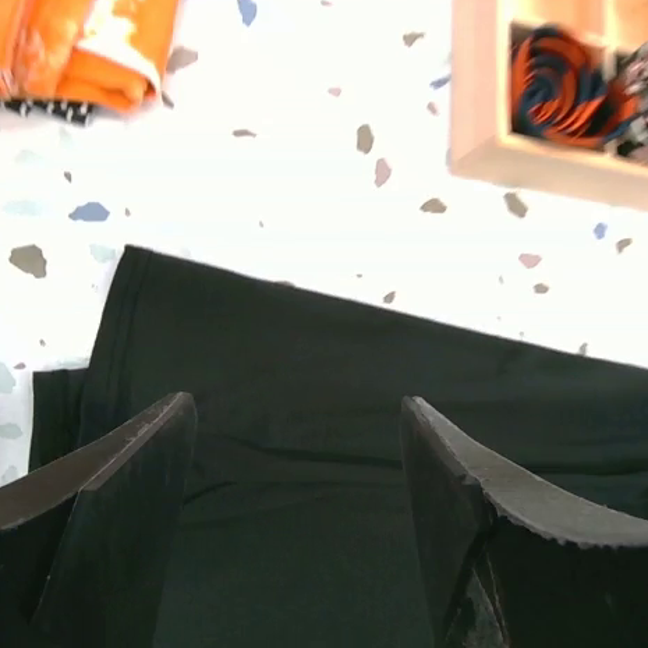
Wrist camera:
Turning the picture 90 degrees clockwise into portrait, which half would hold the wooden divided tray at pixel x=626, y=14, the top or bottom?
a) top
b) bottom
b
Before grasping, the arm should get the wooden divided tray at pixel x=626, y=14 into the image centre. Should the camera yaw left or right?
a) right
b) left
a
